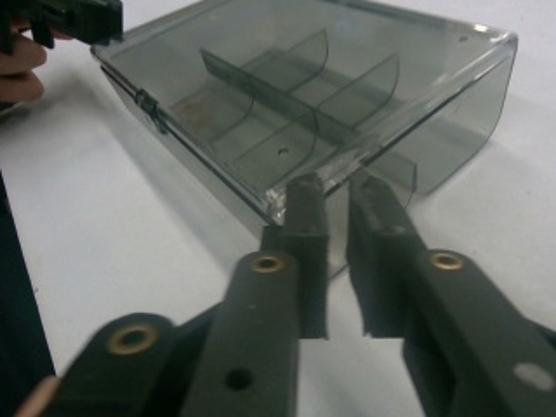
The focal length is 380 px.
### As seen in the photo, which lies farther from the camera: point column 270, row 98 or point column 2, row 311?
Point column 2, row 311.

### Depth to point column 44, row 179, please. Round it. Spell it out.
Twenty-four centimetres.

### Work out how far point column 515, row 94 is from point column 44, row 179. Round it. Spell it out.
Twenty-eight centimetres.

### how far between point column 367, row 390 and point column 2, row 311
Round it. Spell it out.
Thirty centimetres.

### Check whether point column 515, row 94 lies at a greater depth than point column 146, row 80.
No.

### Next: point column 306, row 66 or point column 367, row 390, which is closer to the camera?
Point column 367, row 390.

### How far would I have to move to get from point column 146, row 80 to point column 270, row 98 in a straight line? Round it. Spell it out.
Nine centimetres.

